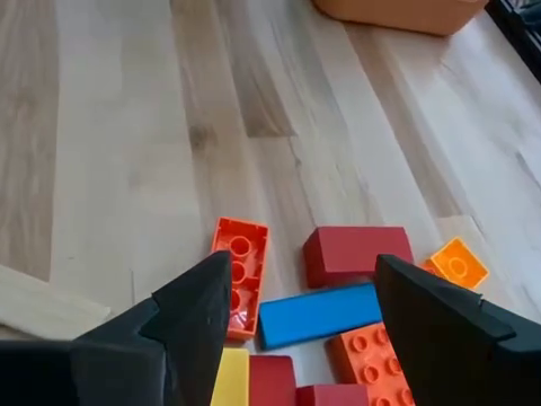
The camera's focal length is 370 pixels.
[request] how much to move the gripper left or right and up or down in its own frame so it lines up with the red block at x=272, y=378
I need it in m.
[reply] left by 0.011 / down by 0.094
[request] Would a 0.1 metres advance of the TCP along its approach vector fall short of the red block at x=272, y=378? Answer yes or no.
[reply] no
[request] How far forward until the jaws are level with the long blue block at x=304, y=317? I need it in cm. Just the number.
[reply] 7.6
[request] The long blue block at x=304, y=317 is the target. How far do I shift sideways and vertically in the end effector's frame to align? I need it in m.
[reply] right by 0.007 / down by 0.076
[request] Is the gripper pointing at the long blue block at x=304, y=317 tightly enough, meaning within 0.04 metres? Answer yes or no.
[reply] no
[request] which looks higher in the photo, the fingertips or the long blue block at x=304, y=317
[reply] the fingertips
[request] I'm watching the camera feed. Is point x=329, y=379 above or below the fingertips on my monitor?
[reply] below
